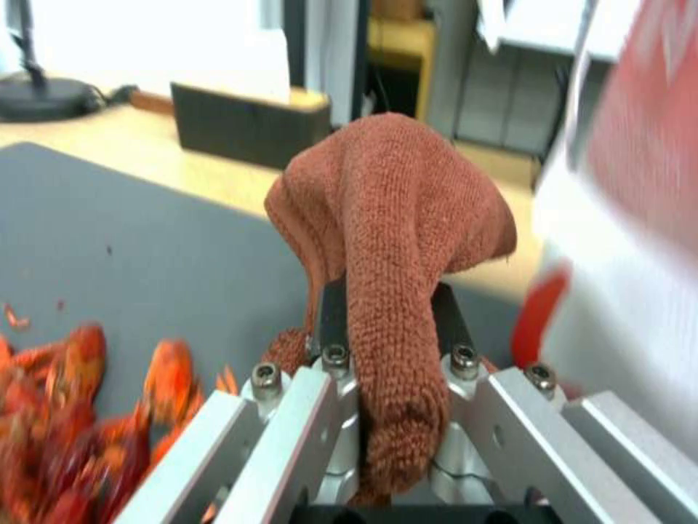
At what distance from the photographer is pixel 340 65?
40.21 inches

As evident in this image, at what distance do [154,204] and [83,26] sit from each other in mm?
535

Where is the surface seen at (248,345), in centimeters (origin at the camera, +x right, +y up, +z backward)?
(-8.7, -5.1, -30.0)

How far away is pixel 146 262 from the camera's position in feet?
1.189

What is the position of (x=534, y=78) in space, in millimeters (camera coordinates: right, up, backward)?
(1184, 896, -2247)

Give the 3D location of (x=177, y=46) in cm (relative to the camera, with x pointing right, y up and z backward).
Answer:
(-33.4, 31.7, -67.6)

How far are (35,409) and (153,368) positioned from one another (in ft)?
0.209

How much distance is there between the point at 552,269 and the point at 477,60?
7.880ft

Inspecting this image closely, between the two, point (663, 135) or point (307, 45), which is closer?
point (663, 135)

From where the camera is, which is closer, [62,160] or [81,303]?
[81,303]

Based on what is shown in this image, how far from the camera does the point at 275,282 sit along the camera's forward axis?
363mm

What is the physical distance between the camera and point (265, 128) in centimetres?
52.7

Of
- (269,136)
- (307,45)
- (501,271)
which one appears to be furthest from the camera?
(307,45)

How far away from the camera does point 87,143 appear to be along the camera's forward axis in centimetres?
55.1

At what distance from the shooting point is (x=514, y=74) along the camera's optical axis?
227.7cm

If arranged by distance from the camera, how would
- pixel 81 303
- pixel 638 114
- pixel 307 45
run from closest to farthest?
pixel 638 114, pixel 81 303, pixel 307 45

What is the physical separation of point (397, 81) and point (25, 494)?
7.148 ft

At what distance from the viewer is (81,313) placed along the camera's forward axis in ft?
0.998

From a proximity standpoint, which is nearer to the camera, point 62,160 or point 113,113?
point 62,160

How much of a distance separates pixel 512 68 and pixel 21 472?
261.9 centimetres

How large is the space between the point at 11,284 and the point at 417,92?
2119mm

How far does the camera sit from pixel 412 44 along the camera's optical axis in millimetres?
1972

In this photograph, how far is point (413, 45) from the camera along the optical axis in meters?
1.972
